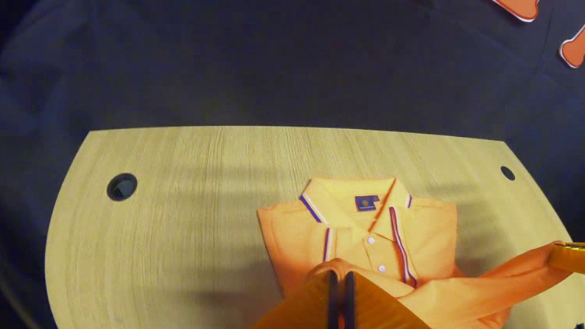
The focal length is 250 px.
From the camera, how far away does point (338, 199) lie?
36.9 centimetres

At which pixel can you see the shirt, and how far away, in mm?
(362, 233), 324 mm

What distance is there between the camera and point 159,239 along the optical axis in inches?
11.18

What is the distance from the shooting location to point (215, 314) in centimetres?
22.6

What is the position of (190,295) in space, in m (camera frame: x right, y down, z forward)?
(-0.129, 0.169, 0.239)

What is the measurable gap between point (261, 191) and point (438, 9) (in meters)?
0.409

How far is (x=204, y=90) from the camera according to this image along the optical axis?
1.246 ft

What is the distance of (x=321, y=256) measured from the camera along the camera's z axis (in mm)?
293

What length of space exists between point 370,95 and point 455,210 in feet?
0.932

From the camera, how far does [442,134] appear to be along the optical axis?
53.5 centimetres

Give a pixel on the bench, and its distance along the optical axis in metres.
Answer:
(172, 237), 0.290 metres

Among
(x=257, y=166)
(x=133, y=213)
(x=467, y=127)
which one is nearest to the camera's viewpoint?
(x=133, y=213)

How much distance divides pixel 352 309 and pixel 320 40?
354 millimetres

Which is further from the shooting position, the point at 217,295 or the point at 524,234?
the point at 524,234

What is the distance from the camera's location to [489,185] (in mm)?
430

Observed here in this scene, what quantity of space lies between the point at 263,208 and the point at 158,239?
0.518ft

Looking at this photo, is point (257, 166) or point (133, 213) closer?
point (133, 213)

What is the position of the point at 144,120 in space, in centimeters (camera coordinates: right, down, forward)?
(-30.5, -9.9, 43.4)

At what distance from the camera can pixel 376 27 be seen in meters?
0.294
